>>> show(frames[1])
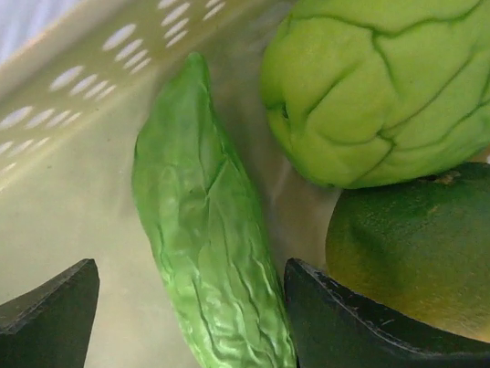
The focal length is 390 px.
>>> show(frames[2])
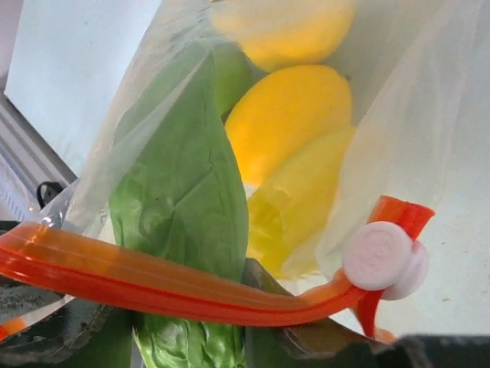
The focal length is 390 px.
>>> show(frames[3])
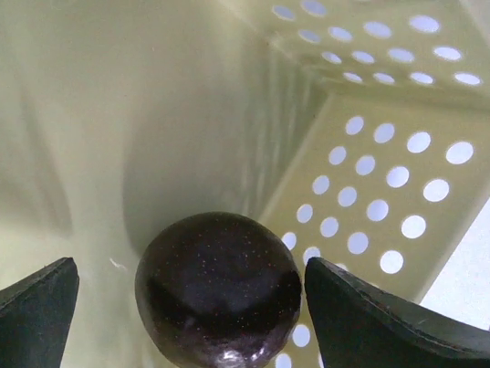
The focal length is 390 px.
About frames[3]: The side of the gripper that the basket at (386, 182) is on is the right.
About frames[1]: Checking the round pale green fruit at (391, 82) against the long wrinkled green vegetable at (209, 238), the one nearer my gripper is the long wrinkled green vegetable.
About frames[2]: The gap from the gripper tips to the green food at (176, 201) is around 0.045 metres.
